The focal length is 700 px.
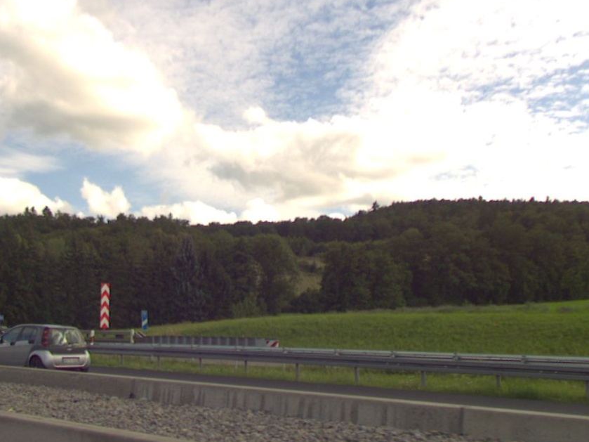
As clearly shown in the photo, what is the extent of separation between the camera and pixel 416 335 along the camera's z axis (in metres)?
47.6

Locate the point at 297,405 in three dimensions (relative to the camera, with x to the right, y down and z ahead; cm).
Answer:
(5, 348, 1352)

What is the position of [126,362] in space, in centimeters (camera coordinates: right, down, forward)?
(-432, 351, 1748)

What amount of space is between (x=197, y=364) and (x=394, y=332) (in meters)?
24.6

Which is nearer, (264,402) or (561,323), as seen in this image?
(264,402)

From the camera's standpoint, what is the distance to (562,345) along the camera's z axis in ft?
138

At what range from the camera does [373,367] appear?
64.5ft

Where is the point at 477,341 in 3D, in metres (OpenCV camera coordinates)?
(11.33, 7.33, 45.15)

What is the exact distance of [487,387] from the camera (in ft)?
58.4

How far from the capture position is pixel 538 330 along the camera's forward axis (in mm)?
44760

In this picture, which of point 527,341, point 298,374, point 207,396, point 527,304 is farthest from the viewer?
point 527,304

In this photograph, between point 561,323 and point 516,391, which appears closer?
point 516,391

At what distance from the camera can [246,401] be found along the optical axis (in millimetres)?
14146

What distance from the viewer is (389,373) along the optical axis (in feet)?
75.3

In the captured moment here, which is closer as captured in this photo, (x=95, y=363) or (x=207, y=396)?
(x=207, y=396)

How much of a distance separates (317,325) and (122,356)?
36.1m

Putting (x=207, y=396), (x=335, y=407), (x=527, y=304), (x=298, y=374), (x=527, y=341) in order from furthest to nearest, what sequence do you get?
(x=527, y=304) > (x=527, y=341) > (x=298, y=374) > (x=207, y=396) > (x=335, y=407)

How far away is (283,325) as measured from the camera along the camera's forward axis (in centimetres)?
5386

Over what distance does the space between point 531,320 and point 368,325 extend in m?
10.5

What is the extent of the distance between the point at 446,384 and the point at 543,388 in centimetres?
326

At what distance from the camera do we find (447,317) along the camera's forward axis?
165ft

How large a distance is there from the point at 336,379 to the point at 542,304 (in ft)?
140

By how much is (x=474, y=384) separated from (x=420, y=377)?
14.3 feet
